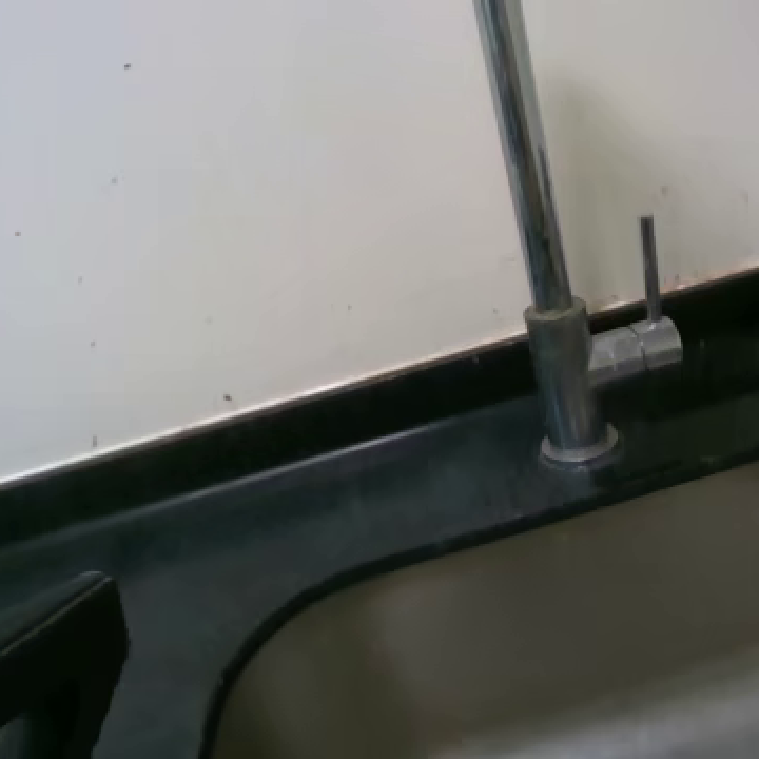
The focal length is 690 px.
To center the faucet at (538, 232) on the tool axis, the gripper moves 40 mm right and 34 mm down.
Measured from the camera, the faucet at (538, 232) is 395 mm away.
